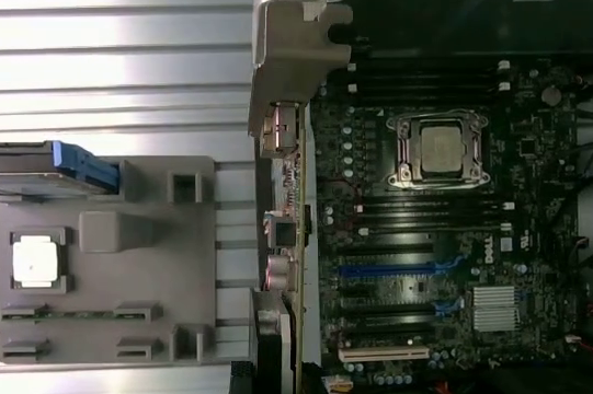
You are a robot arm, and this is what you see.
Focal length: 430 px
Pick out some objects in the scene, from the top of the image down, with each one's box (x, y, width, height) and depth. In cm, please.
1. green computer motherboard: [311, 53, 271, 333], 42.4 cm
2. silver heatsink: [472, 286, 46, 47], 42.6 cm

